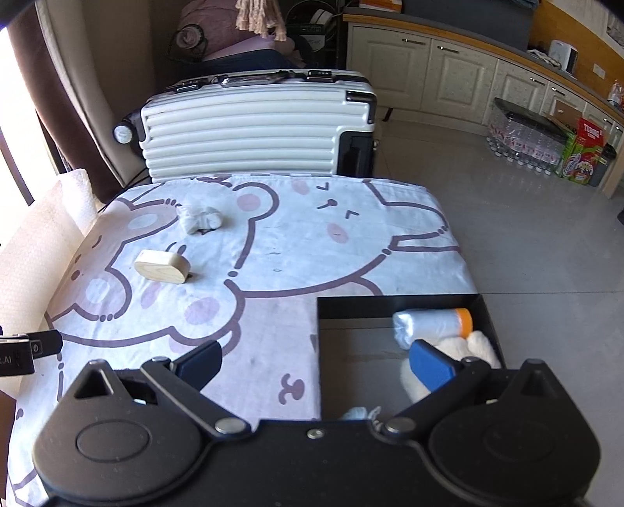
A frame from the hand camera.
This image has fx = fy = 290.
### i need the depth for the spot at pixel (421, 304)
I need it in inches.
12.3in.

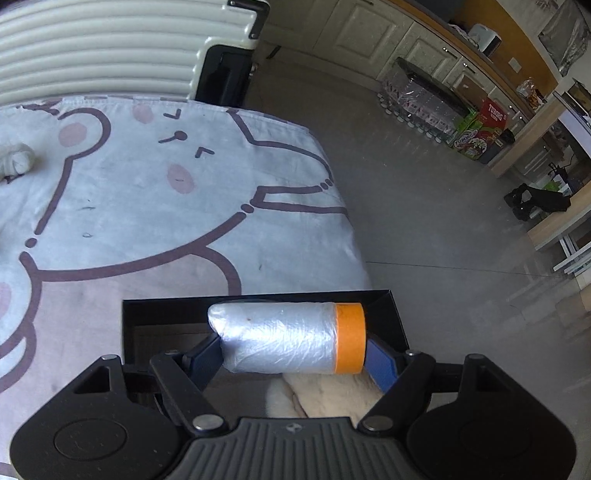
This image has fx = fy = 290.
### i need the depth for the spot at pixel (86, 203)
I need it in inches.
9.2in.

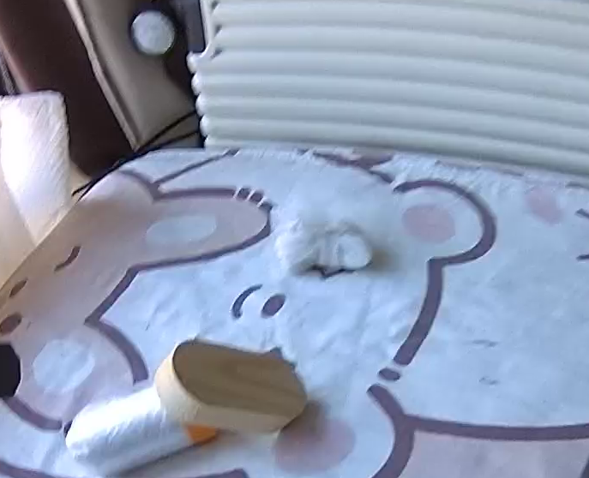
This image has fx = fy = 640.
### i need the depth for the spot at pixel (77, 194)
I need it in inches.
27.1in.

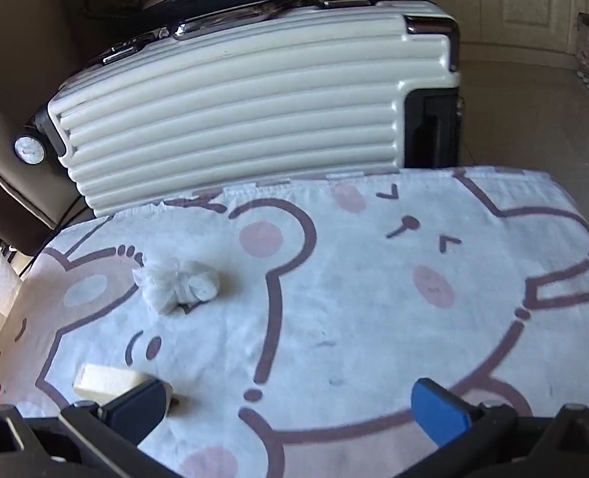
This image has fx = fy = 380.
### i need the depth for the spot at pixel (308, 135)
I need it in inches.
15.9in.

